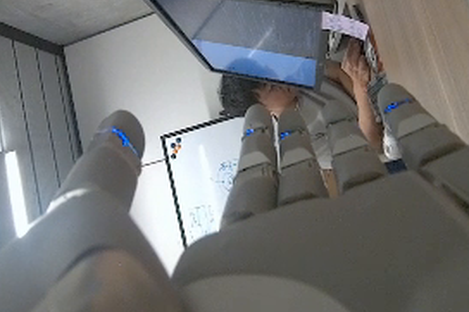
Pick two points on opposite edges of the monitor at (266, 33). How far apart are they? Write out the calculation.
Actual size ~ 35.0 cm
Opposite edges: (164, 21), (326, 41)
Size in the image = sqrt((326 - 164)**2 + (41 - 21)**2) = 163 px
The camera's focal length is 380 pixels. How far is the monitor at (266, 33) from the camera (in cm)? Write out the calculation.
Depth = focal length * actual size / size in the image = 380 * 35.0 / 163 = 81.6 cm
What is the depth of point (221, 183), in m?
2.019
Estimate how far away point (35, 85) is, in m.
2.246
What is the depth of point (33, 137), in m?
2.119
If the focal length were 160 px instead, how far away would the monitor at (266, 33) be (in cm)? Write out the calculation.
Depth = focal length * actual size / size in the image = 160 * 35.0 / 163 = 34.4 cm
